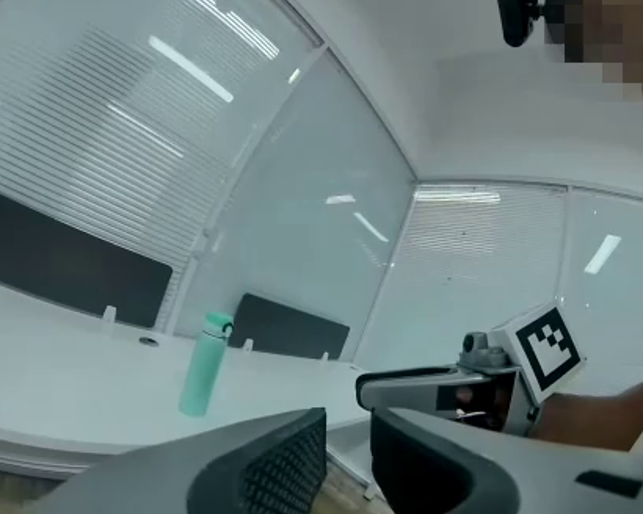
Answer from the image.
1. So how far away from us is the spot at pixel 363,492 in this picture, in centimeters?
Around 105.5 cm
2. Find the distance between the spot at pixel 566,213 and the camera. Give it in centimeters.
Around 106.6 cm
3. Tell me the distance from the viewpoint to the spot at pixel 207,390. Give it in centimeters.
Around 43.1 cm
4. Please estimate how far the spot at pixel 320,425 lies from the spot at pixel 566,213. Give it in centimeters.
Around 188.0 cm
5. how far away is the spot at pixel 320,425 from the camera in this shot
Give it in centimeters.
Around 8.8 cm
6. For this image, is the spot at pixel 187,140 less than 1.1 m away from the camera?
Yes
